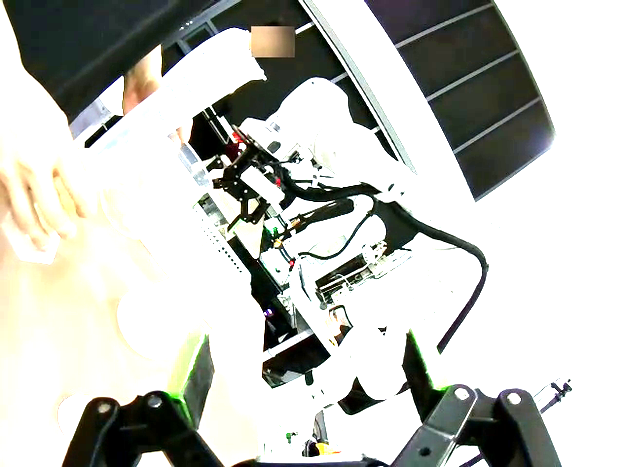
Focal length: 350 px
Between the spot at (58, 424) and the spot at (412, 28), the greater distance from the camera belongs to the spot at (412, 28).
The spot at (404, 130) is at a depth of 416.4 centimeters.
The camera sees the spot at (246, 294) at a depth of 74.2 centimeters.
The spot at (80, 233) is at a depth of 43.1 centimeters.
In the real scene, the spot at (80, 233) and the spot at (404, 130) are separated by 425.7 centimeters, point to point.
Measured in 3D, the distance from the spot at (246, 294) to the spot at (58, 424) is 52.1 centimeters.
